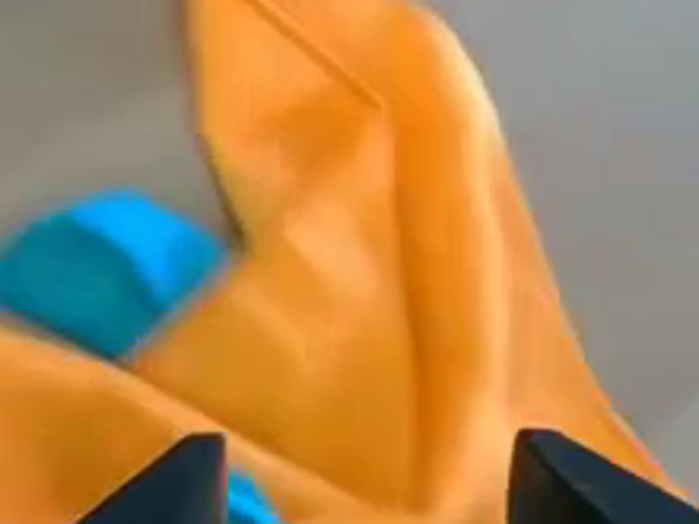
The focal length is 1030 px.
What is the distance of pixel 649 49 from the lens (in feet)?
1.287

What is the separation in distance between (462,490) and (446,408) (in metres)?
0.027

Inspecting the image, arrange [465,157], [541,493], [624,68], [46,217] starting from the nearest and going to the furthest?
1. [541,493]
2. [46,217]
3. [465,157]
4. [624,68]

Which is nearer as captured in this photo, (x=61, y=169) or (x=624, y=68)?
(x=61, y=169)

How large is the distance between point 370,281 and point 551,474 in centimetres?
23.6

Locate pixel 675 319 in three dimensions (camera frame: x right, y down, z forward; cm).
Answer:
(12.0, 2.2, 39.3)

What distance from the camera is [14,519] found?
0.949 feet

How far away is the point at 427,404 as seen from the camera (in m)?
0.321

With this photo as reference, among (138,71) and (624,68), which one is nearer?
(138,71)

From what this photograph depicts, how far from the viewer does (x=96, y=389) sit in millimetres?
304

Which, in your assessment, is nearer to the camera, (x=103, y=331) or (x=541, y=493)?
(x=541, y=493)

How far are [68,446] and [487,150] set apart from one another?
16.6 cm

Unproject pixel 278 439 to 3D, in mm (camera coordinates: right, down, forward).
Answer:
(-23, 55, 315)

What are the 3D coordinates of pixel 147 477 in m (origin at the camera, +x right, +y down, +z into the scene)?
(-0.018, 0.020, 0.091)

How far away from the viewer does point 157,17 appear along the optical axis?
1.092 feet

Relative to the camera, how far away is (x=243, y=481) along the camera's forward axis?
0.952ft

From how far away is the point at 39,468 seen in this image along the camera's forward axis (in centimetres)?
29.7

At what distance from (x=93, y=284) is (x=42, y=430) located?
47mm

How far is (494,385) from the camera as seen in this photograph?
318 millimetres

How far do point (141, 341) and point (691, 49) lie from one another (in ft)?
0.763

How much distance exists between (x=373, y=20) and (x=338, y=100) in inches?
1.24

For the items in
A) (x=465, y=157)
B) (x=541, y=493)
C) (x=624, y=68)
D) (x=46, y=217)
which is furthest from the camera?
(x=624, y=68)

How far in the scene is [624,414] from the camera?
38.5 centimetres
